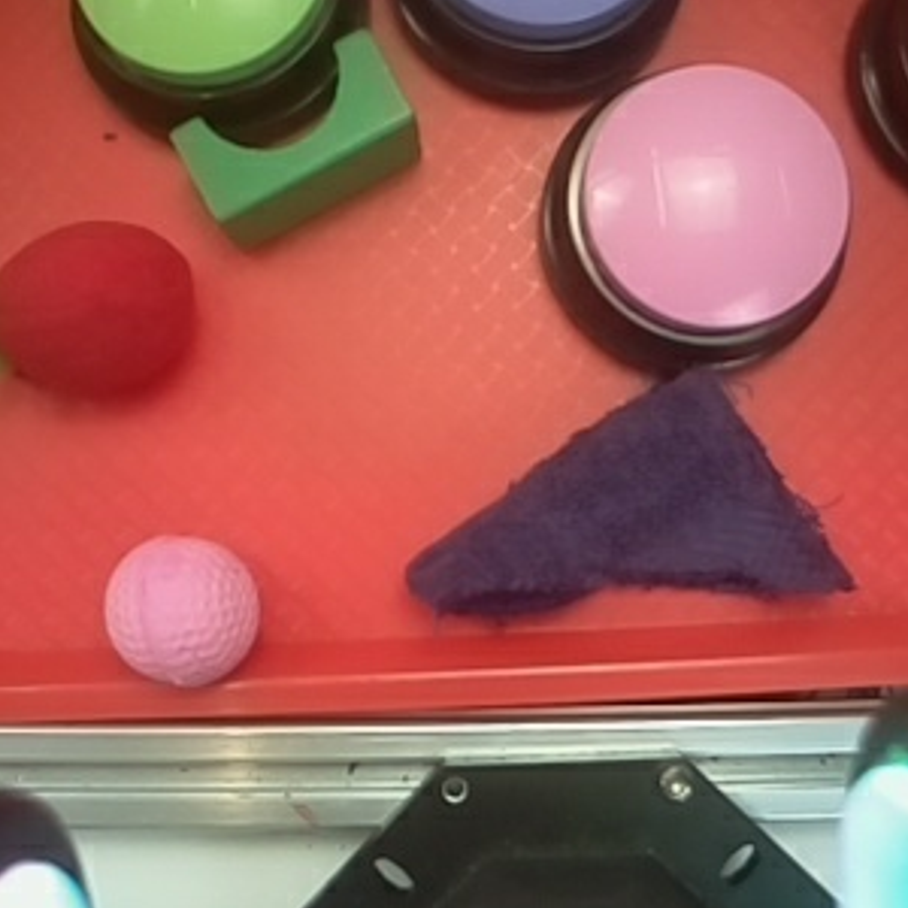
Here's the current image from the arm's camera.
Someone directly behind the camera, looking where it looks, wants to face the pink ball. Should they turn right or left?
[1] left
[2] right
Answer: [1] left
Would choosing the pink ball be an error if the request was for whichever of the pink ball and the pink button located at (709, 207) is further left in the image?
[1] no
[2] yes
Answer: [1] no
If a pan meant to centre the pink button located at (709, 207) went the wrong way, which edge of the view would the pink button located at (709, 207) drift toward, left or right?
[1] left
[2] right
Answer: [2] right
